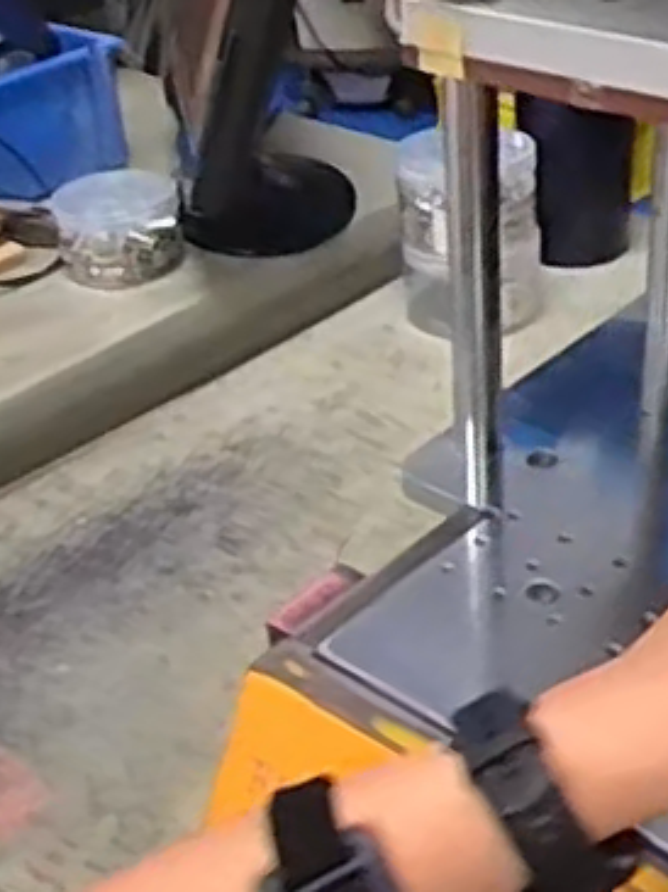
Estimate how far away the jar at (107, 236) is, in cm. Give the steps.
Edge pixels: (46, 204), (178, 204)
True span ≈ 10.8 cm
Apparent span = 178 - 46 = 132 px
Focal length ≈ 1350 px
Depth = focal length * true span / apparent span = 1350 * 10.8 / 132 = 110.5 cm
